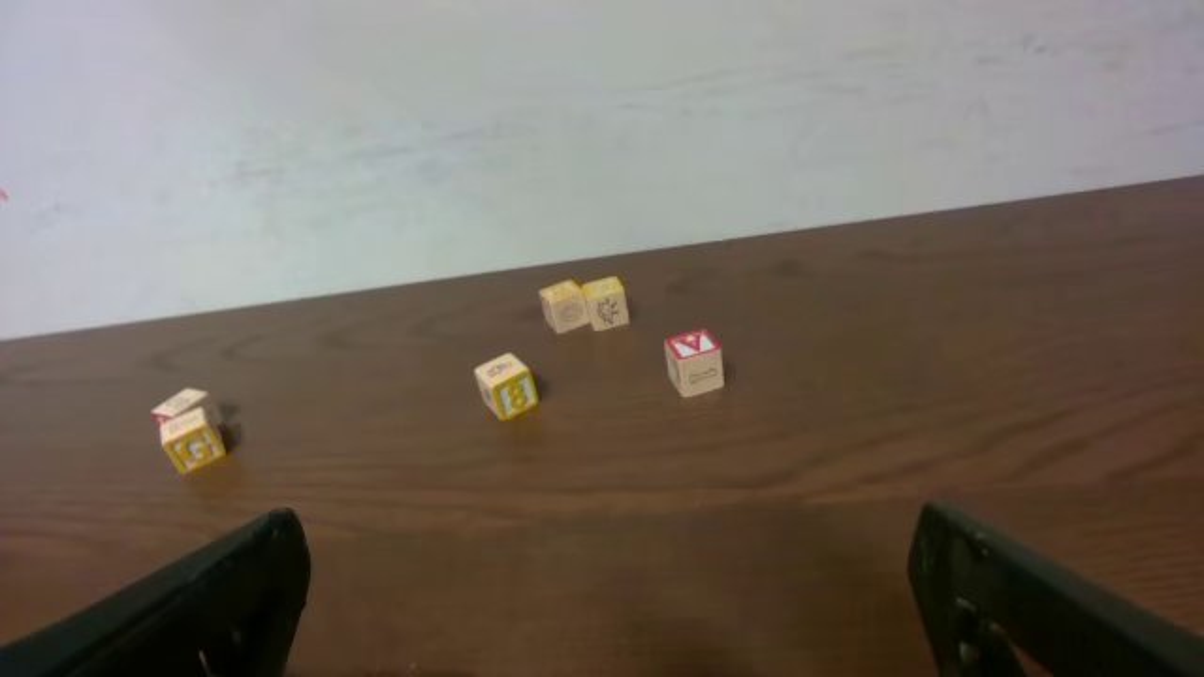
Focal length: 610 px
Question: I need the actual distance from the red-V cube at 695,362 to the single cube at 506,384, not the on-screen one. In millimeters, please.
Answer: 123 millimeters.

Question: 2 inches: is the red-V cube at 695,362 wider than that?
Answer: Nope.

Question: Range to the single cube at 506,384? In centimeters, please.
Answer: 40.2 centimeters.

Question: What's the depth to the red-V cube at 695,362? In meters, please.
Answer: 0.389 meters.

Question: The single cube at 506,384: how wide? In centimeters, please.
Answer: 3.8 centimeters.

